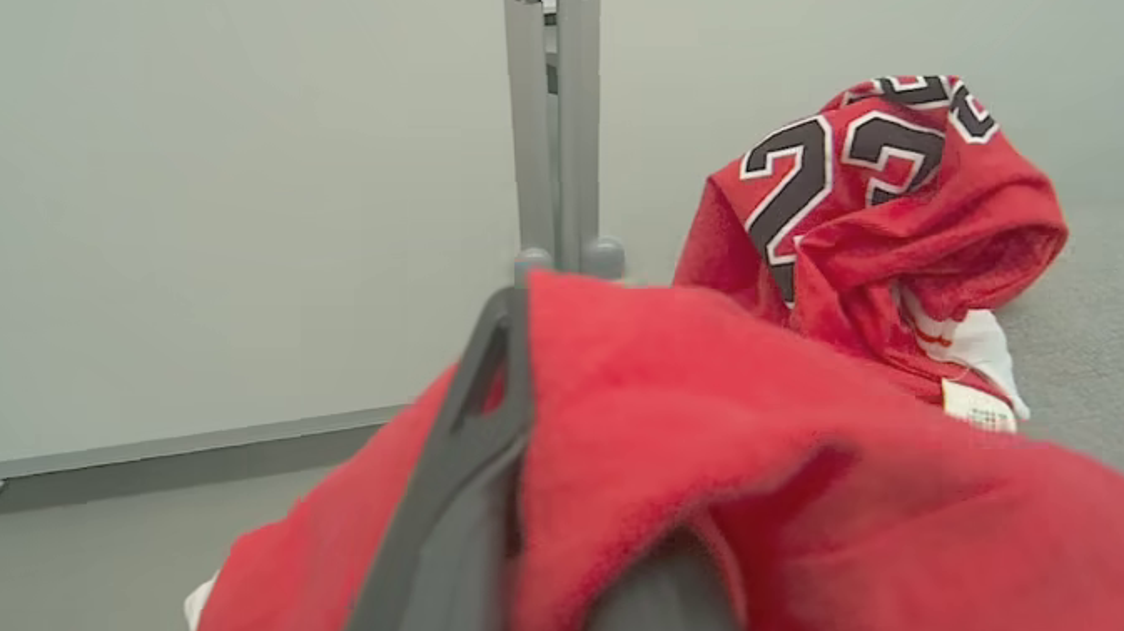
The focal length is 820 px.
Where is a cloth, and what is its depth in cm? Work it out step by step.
Location: (882, 204)
Edges: (751, 149), (1031, 281)
Size in pixels = sqrt((1031 - 751)^2 + (281 - 149)^2) = 310 px
Actual size: about 11.2 cm
Distance = focal length * actual size / size in pixels = 820 * 11.2 / 310 = 29.6 cm
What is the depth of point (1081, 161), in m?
0.829
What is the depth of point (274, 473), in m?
0.853
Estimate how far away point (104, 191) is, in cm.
68.4
